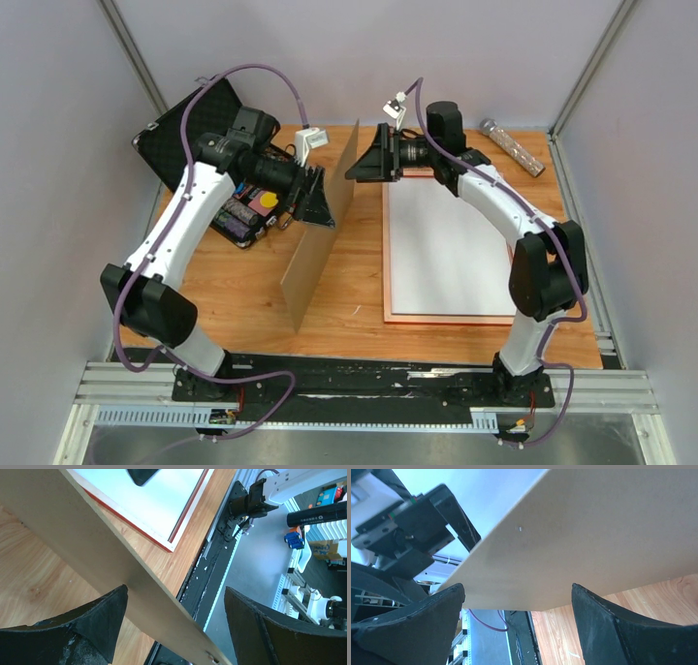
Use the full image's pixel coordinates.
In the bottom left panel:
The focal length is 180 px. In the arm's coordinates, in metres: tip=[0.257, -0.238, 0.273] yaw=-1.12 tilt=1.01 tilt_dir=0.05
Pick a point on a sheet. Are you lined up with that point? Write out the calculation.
Sheet: pixel (157, 503)
Spot straight below the gripper: (107, 576)
Gap right in the picture ≈ 0.111 m
Gap up in the picture ≈ 0.175 m
Picture right, in the arm's axes = (cos(yaw), sin(yaw)) = (cos(-1.12), sin(-1.12)) = (0.436, -0.900)
Picture up, in the arm's axes = (-sin(yaw), cos(yaw)) = (0.900, 0.436)
Move = gap right * picture right + gap up * picture up = 0.111 * (0.436, -0.900) + 0.175 * (0.900, 0.436) = (0.206, -0.024) m
Target = tip + move = (0.257, -0.238) + (0.206, -0.024) = (0.463, -0.262) m
Length of the move = sqrt(0.206^2 + (-0.024)^2) = 0.207 m
Lined up (within 0.02 m)? 0.207 >= 0.02, so no
